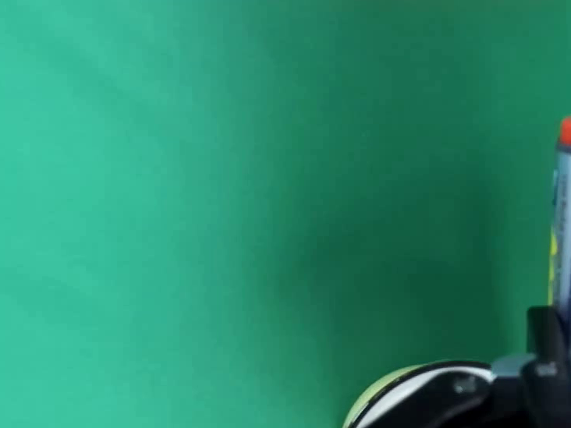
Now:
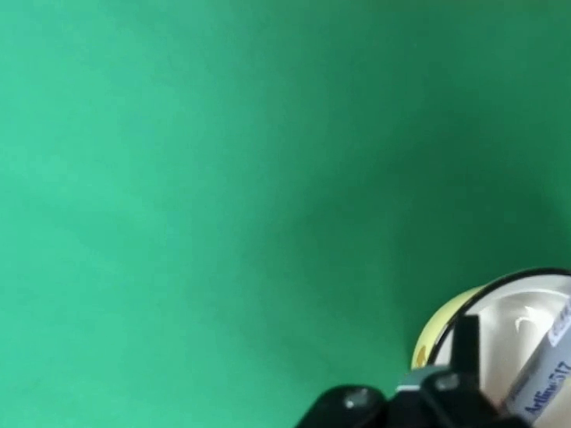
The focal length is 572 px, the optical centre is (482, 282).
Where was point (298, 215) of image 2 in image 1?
[239, 289]
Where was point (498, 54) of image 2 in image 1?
[444, 147]
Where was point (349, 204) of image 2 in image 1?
[290, 281]
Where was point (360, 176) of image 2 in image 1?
[303, 255]
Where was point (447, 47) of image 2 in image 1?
[395, 139]
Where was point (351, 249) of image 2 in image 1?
[289, 324]
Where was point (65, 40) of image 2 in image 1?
[28, 117]
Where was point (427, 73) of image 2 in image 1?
[375, 162]
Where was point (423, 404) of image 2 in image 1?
on the gripper
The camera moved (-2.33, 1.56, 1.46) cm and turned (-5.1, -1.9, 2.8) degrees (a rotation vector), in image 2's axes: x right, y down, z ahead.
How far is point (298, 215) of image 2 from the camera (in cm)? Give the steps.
Same point in image 1: (239, 289)
Lens distortion: small
Corrected for the turn = (239, 289) rotated by (5.1, 1.9, -2.8) degrees = (260, 250)
Disparity in x = 260 - 298 = -38 px
Pixels from centre = 260 - 482 = -222 px
Depth = (focal length * move right - pixels from centre * move ahead) / disparity = (572 * (-2.33) - (-222) * 1.46) / (-38) = (-1332.76 - (-324.12)) / (-38) = -1008.64 / (-38) = 26.5 cm
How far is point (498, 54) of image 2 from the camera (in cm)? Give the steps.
Same point in image 1: (444, 147)
Lens distortion: small
Corrected for the turn = (444, 147) rotated by (5.1, 1.9, -2.8) degrees = (454, 94)
Disparity in x = 454 - 498 = -44 px
Pixels from centre = 454 - 482 = -28 px
Depth = (focal length * move right - pixels from centre * move ahead) / disparity = (572 * (-2.33) - (-28) * 1.46) / (-44) = (-1332.76 - (-40.88)) / (-44) = -1291.88 / (-44) = 29.4 cm
